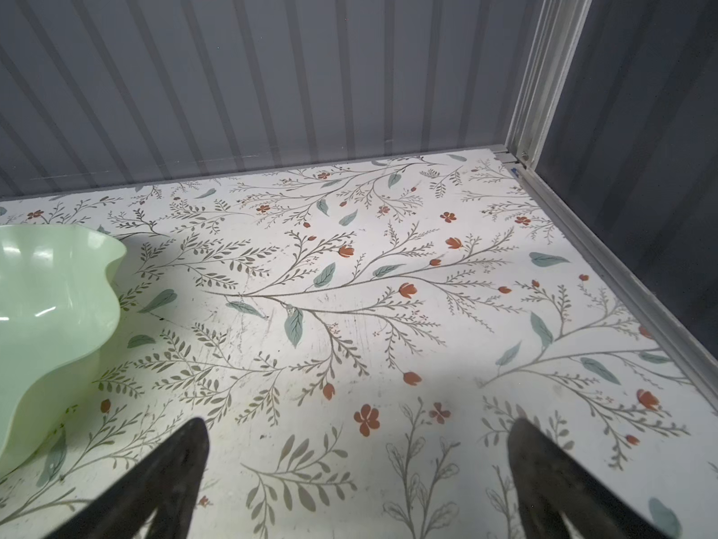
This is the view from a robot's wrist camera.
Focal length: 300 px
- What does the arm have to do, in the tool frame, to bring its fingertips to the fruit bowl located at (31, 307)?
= left: 26.9 cm, down: 5.6 cm and forward: 14.8 cm
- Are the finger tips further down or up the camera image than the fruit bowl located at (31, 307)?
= down
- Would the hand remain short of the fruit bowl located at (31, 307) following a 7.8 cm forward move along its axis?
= yes
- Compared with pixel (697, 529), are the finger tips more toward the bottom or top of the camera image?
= top
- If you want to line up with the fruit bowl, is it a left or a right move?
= left
